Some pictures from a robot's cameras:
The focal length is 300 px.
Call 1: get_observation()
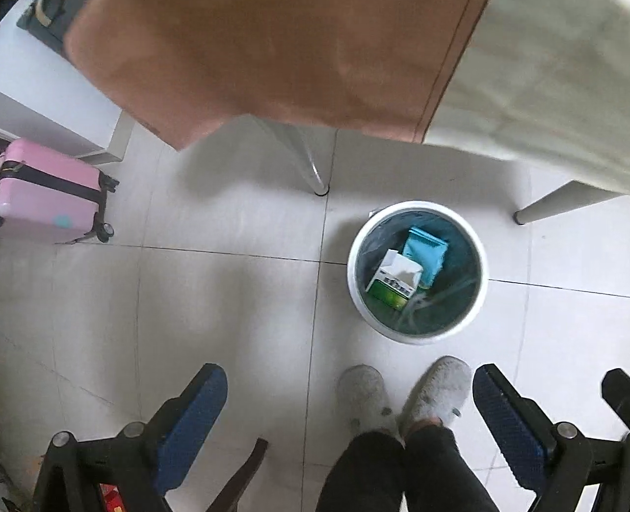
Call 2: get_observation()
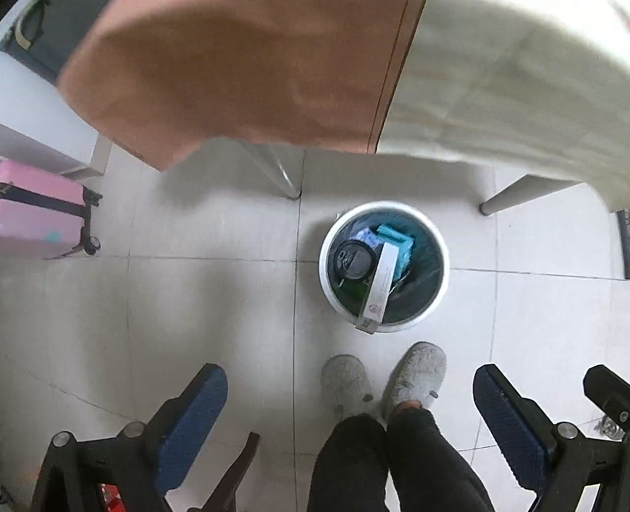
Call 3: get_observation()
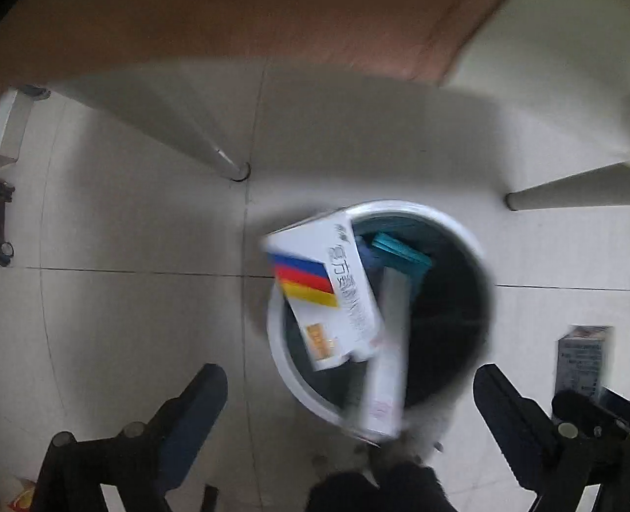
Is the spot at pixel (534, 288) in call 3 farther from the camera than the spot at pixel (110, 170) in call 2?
No.

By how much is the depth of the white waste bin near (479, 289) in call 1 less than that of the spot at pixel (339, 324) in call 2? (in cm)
33.7 cm.

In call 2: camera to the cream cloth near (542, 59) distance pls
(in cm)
14.9 cm.

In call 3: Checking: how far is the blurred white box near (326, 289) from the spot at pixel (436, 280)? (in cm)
16.0 cm.

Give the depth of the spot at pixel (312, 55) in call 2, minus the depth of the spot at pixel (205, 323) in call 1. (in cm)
-58.8 cm.

